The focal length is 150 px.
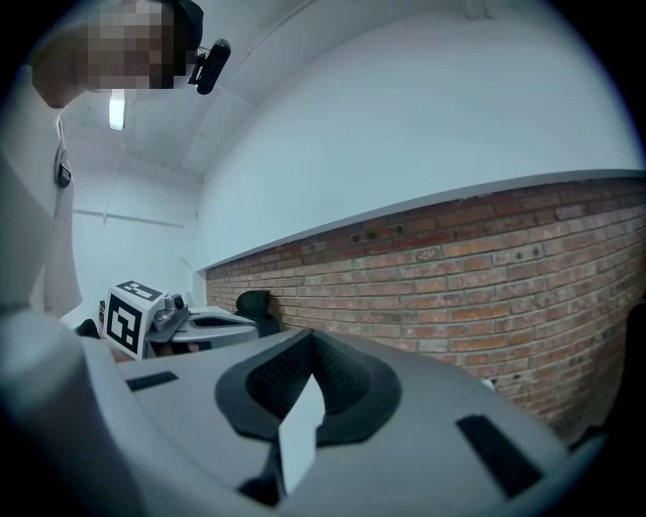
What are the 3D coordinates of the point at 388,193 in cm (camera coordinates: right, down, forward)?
(22.3, -21.4, 46.1)

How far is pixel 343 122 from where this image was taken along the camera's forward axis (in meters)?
0.570

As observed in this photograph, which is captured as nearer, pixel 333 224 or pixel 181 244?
pixel 333 224

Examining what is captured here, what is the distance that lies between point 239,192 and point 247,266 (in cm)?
60.0

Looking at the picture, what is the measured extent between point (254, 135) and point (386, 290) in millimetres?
1551

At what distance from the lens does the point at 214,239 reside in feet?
4.428

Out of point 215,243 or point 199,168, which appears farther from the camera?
point 199,168

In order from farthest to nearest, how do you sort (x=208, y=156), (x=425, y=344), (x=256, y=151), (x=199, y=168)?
(x=199, y=168) > (x=208, y=156) > (x=256, y=151) > (x=425, y=344)

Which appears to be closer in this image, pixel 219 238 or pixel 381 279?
pixel 381 279

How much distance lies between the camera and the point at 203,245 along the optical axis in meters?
1.594

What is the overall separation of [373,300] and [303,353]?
0.566 m

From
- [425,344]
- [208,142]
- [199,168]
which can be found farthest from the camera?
[199,168]

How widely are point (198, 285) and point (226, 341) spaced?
238.6cm

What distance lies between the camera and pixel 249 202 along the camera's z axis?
0.964 m

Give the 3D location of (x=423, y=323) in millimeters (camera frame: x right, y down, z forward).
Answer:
(381, 245, 479)

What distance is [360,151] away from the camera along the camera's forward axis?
0.521m

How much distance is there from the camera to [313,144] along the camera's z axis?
66.4cm

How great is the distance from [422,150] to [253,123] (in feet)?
5.143

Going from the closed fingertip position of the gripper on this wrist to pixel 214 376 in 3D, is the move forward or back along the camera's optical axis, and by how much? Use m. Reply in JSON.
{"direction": "back", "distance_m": 0.059}

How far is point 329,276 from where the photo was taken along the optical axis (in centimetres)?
73.1

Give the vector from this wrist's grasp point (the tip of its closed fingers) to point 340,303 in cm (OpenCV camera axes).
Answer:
(9.8, 15.7, 57.8)

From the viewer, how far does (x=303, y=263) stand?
83.3cm

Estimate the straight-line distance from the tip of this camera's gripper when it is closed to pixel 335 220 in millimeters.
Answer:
508

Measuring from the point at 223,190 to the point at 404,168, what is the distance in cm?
160.5

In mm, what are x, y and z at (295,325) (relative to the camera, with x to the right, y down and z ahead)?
(-148, 391, 831)

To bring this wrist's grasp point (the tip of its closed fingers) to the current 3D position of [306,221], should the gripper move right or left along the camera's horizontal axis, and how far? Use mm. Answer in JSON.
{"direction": "left", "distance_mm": 57}

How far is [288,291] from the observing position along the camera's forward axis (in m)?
0.885
